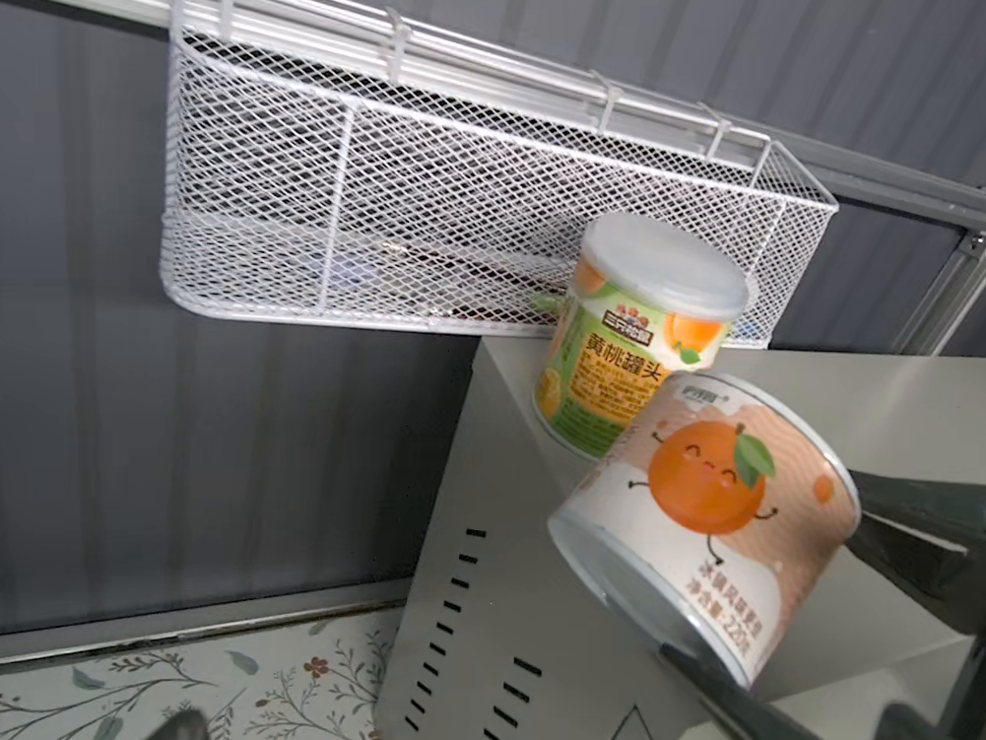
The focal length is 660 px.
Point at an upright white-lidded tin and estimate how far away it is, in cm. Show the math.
Pixel: (637, 346)
Edge pixels: (559, 442), (689, 231)
Size in pixels = √((689 - 559)² + (442 - 231)²) = 248 px
Actual size ≈ 10.8 cm
Depth = focal length · actual size / size in pixels = 660 · 10.8 / 248 = 28.7 cm
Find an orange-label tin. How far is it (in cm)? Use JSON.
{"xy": [708, 510], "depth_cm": 18.0}
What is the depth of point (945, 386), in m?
0.52
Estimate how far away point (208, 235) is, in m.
0.30
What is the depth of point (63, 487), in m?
0.47
